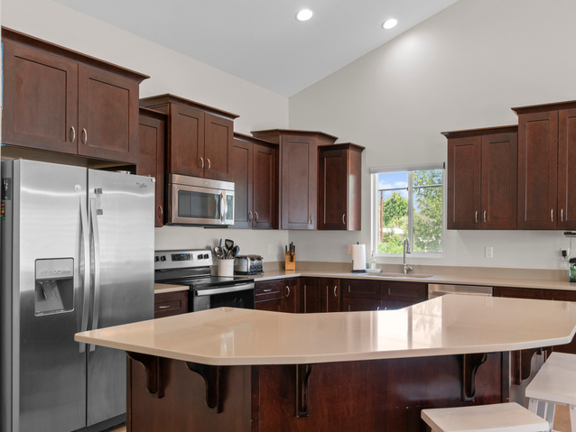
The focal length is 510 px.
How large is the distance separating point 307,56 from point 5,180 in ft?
11.4

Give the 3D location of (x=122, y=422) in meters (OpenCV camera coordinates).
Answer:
(-1.10, 1.39, 3.48)

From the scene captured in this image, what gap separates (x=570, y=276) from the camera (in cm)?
424

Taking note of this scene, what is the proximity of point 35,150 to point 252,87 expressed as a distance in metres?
2.98

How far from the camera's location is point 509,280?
4.37 meters

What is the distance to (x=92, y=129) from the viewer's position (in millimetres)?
3555

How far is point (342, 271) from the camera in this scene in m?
5.76

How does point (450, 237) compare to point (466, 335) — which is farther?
point (450, 237)

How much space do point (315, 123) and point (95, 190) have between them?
133 inches

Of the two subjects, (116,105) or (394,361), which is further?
(116,105)

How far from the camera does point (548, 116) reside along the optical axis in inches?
165

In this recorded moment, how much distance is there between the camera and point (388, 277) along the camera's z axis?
491cm

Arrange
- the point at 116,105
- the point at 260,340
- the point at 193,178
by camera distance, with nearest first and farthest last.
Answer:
the point at 260,340, the point at 116,105, the point at 193,178

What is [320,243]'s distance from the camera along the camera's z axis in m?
6.02

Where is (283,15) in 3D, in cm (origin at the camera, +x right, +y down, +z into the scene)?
(-3, -183, 476)

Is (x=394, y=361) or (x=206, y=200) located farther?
(x=206, y=200)

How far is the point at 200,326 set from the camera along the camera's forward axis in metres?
2.16

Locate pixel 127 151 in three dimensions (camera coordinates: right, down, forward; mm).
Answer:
(-1126, -450, 3793)

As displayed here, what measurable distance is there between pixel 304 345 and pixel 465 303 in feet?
4.59

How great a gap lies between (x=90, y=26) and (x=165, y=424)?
3.34 metres

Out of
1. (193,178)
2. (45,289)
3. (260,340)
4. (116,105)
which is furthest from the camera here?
(193,178)

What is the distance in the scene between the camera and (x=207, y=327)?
7.03 feet

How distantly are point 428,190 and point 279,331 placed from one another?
3721 mm
